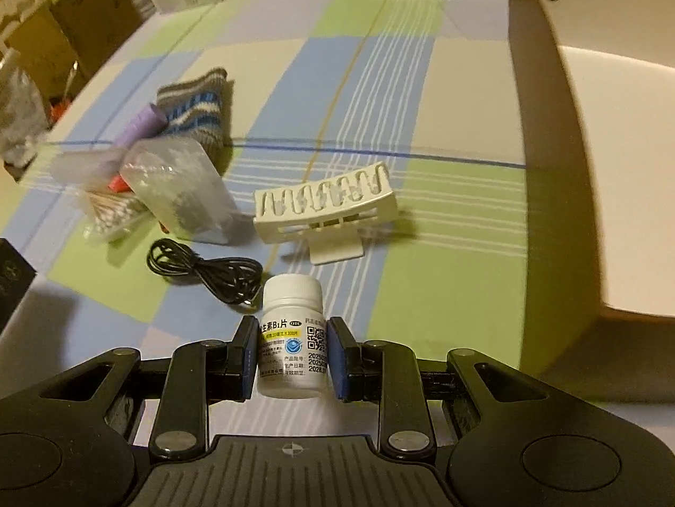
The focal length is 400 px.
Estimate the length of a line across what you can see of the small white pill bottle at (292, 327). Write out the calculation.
True size ≈ 4.3 cm
Edge pixels: (292, 273), (292, 398)
Apparent size = 398 - 273 = 125 px
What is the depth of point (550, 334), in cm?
13.3
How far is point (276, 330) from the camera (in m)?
0.128
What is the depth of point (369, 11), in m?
0.422
